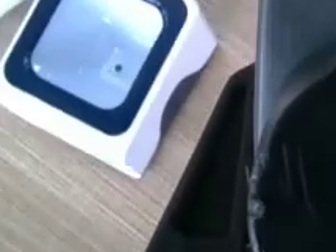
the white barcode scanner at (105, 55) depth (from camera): 30.8 centimetres
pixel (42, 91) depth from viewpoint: 31.1 centimetres
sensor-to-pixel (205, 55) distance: 32.9 centimetres
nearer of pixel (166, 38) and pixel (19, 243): Pixel (166, 38)
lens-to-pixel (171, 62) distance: 28.8 centimetres
